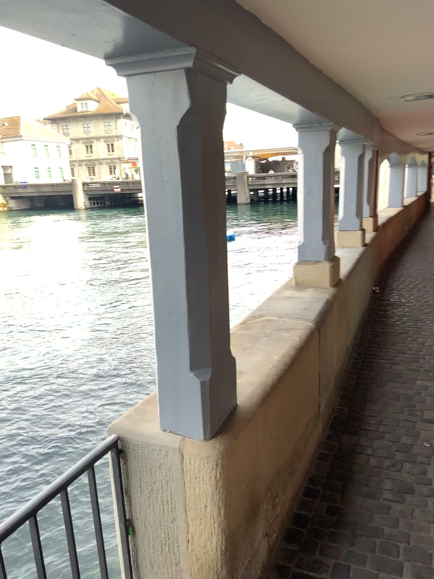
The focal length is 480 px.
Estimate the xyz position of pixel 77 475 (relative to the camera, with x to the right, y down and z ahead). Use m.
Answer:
(-0.44, 0.60, 1.50)

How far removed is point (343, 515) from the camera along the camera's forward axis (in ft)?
7.24

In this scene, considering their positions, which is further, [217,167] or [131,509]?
[131,509]

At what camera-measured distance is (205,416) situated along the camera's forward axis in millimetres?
1532

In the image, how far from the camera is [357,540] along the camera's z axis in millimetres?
2055

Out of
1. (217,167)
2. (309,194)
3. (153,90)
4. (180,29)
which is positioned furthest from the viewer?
(309,194)

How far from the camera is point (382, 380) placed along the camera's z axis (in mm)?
3547

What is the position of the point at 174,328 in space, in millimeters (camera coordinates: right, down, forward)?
(-130, 139, 1493)

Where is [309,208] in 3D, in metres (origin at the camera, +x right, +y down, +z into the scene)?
(0.66, -0.53, 3.37)

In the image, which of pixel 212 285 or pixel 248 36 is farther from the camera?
pixel 248 36

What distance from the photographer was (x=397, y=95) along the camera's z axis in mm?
3812

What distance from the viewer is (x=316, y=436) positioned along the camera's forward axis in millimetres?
2850

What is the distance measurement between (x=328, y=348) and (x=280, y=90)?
1850 mm

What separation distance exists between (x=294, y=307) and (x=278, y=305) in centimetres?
10

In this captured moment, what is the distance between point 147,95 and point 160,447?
1095mm

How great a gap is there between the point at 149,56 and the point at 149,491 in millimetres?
1351

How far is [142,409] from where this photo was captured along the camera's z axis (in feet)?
5.64

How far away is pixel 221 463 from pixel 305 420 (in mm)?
1190

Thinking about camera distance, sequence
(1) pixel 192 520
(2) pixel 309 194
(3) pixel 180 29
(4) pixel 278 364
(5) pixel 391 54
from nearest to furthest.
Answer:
(3) pixel 180 29
(1) pixel 192 520
(4) pixel 278 364
(5) pixel 391 54
(2) pixel 309 194

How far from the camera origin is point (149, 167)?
1.42m

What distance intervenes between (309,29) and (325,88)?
1.09m

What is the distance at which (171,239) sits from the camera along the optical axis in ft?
4.68

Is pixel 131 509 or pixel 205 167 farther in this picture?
pixel 131 509
